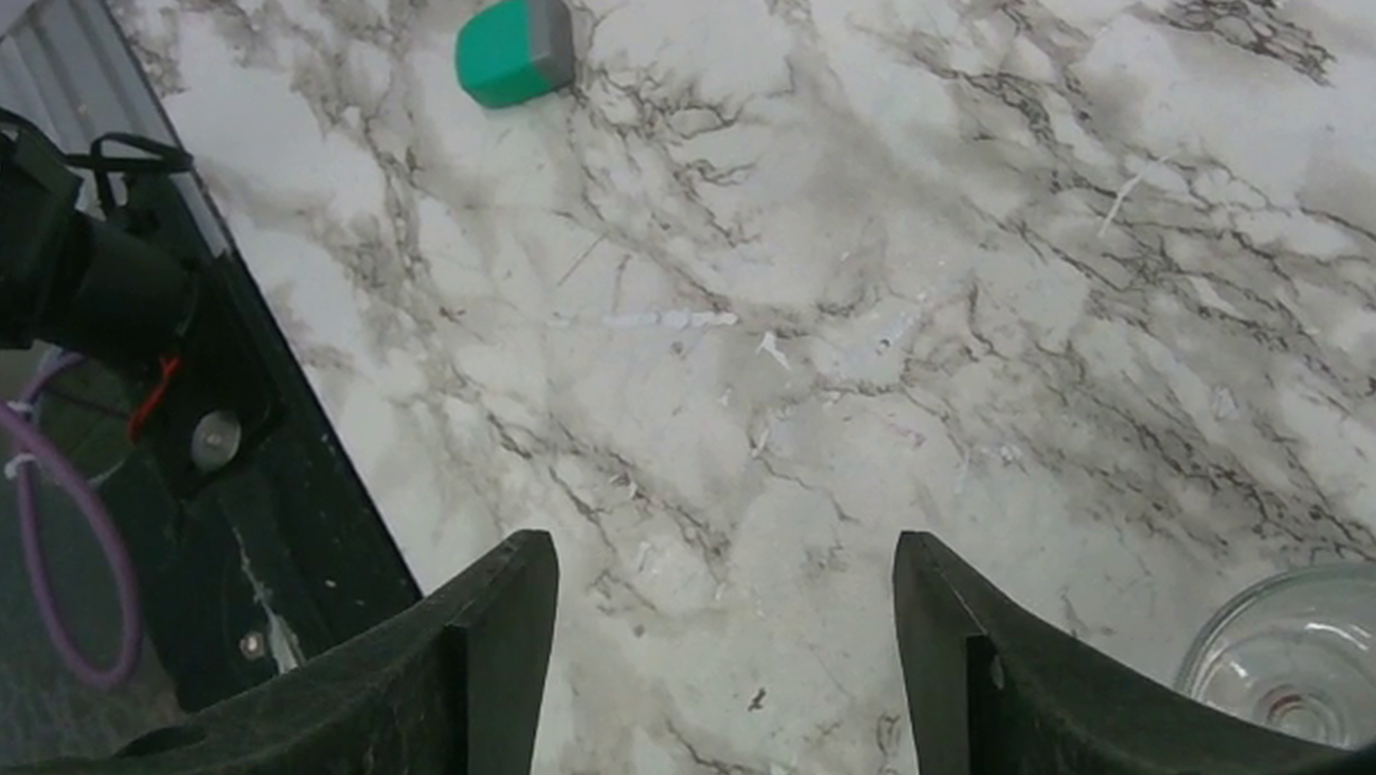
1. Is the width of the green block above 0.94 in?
Yes.
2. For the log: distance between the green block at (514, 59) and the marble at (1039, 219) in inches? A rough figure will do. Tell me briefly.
About 9 in.
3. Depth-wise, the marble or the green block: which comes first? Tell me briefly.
Looks like the marble.
